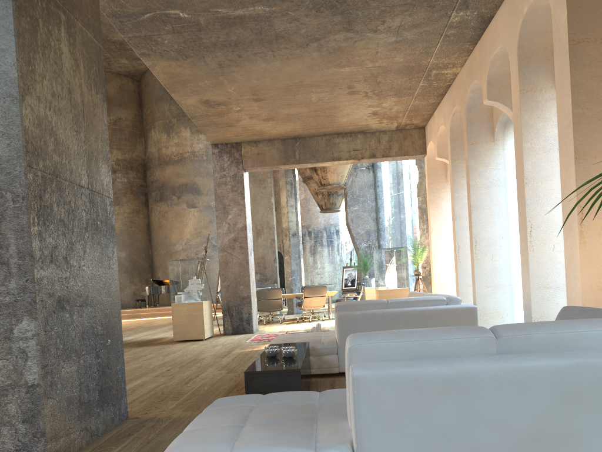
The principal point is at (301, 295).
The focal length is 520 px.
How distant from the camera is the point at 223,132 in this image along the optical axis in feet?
31.7

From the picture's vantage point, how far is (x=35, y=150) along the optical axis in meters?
2.83

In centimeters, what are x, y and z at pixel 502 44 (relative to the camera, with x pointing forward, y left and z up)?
(574, -224, 279)

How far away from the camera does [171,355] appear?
24.8 ft

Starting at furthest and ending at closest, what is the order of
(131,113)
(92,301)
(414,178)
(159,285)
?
(414,178)
(131,113)
(159,285)
(92,301)

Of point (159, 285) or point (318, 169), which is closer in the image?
point (318, 169)

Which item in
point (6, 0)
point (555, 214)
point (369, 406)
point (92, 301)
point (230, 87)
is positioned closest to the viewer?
point (369, 406)

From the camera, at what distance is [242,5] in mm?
5367

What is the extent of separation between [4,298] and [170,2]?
3885 millimetres

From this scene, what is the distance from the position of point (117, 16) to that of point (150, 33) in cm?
45

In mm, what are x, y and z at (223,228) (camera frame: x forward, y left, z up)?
(10422, 1559, 1356)

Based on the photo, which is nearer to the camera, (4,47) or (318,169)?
(4,47)

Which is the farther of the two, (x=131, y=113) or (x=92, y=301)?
(x=131, y=113)

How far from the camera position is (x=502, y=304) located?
7373 mm

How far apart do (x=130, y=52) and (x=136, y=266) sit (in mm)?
9604

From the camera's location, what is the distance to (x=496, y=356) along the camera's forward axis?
1754mm

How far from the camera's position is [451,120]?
8.20 meters

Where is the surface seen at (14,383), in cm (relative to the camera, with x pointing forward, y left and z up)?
(276, 153, -47)

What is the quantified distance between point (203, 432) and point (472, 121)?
6745mm

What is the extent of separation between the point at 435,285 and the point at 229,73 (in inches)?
222

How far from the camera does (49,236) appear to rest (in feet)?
9.59

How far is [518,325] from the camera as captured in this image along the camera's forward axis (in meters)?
1.85

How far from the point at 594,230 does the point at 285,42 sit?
4127 millimetres
